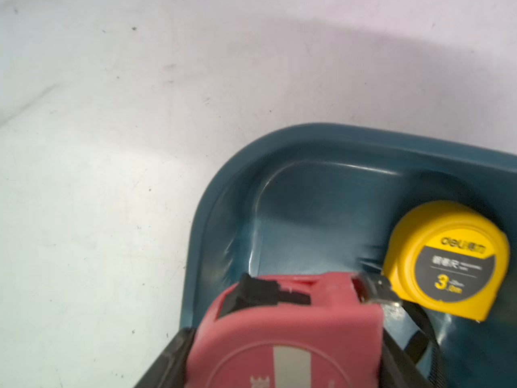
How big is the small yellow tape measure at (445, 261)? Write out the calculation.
Physical span ~ 5.4 cm
Edges: (428, 308), (466, 206)
Apparent span = sqrt((466 - 428)**2 + (308 - 206)**2) = 109 px
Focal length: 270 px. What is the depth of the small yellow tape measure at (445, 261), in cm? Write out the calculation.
Depth = focal length * physical span / apparent span = 270 * 5.4 / 109 = 13.4 cm
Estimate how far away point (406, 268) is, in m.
0.141
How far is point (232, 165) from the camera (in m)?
0.101
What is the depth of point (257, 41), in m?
0.146
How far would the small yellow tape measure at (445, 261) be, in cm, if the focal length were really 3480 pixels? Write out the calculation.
Depth = focal length * physical span / apparent span = 3480 * 5.4 / 109 = 172.4 cm
